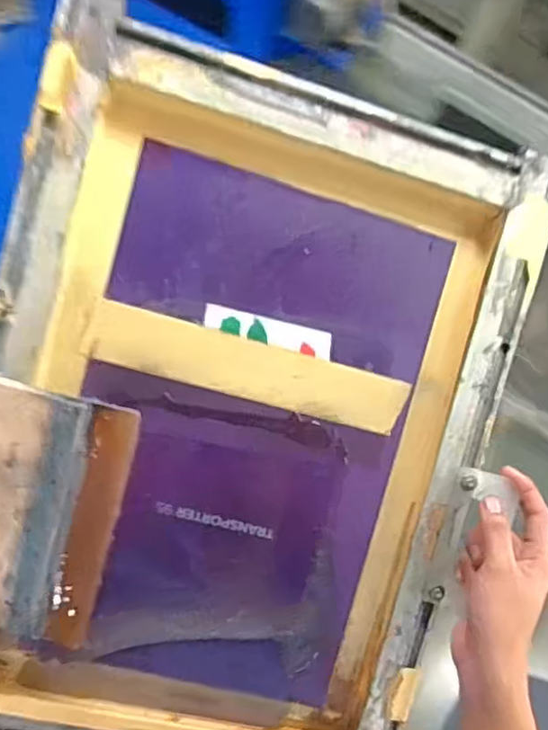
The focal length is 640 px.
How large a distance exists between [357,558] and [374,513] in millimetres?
42

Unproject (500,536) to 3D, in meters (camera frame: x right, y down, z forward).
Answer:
(0.167, 0.127, 0.447)

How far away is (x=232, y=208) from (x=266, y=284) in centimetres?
6.3

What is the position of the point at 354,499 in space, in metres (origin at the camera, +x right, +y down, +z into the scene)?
(0.070, 0.118, 0.536)

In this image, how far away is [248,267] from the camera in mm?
536

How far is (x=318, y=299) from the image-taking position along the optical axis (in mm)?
540

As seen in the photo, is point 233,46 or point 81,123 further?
point 233,46

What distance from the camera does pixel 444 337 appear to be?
0.540 metres

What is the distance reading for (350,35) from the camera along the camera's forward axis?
3.917 ft

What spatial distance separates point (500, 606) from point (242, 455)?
0.234 metres

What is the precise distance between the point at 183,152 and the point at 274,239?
93mm

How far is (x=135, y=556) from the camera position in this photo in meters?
0.506

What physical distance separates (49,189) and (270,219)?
0.163 meters

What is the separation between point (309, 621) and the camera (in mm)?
522

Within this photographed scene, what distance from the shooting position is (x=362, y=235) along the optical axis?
0.549 m

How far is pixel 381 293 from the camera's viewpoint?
550 mm

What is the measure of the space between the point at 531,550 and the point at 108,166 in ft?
1.411

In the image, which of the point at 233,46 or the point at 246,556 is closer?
the point at 246,556

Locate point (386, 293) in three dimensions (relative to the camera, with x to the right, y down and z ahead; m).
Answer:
(0.095, -0.055, 0.551)

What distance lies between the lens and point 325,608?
0.524 metres
